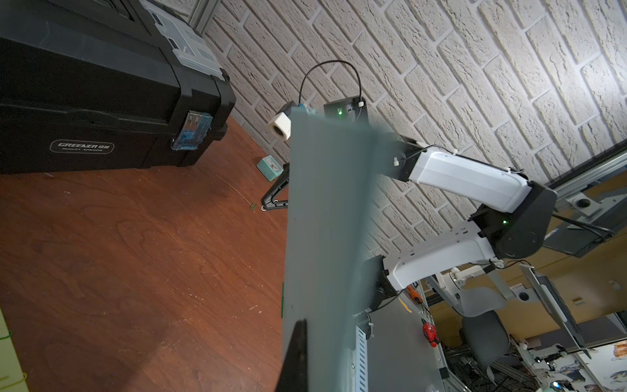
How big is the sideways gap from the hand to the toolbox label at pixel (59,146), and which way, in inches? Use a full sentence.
The left/right gap between the gripper fingers and the toolbox label at pixel (59,146) measures 11.3 in to the left.
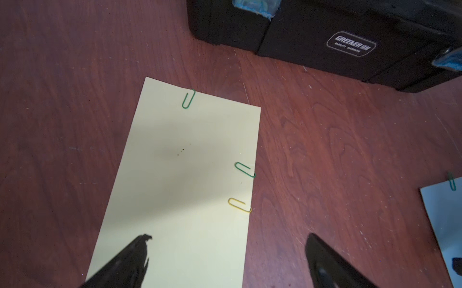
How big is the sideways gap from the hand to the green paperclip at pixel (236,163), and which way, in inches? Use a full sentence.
The left/right gap between the gripper fingers and the green paperclip at pixel (236,163) measures 0.4 in to the right.
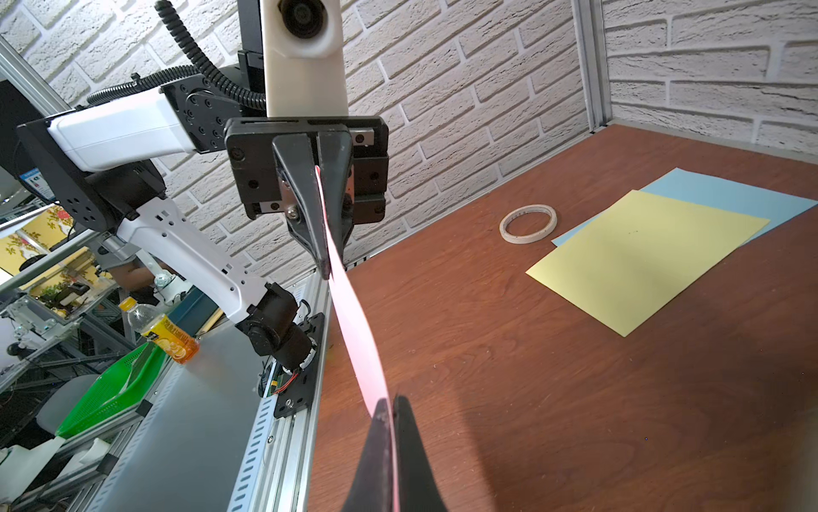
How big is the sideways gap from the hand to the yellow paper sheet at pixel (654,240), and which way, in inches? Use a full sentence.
The left/right gap between the gripper fingers and the yellow paper sheet at pixel (654,240) measures 12.8 in to the right.
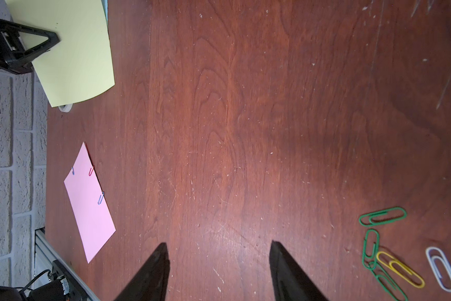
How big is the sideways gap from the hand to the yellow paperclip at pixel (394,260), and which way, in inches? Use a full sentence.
The left/right gap between the gripper fingers and the yellow paperclip at pixel (394,260) measures 4.9 in to the right.
